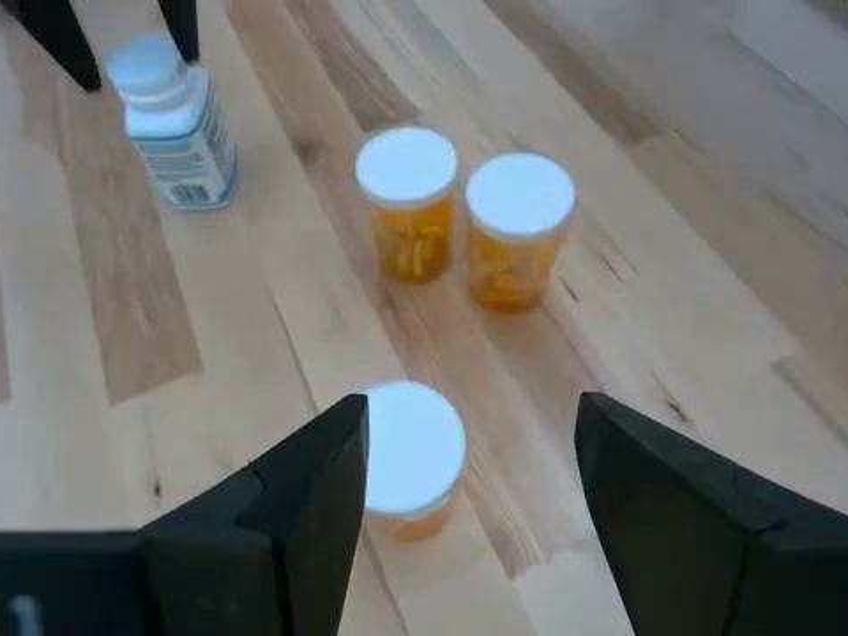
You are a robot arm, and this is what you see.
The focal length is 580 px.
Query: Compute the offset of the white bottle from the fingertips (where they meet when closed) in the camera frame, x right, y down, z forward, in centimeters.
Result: (-13.2, -11.3, 17.7)
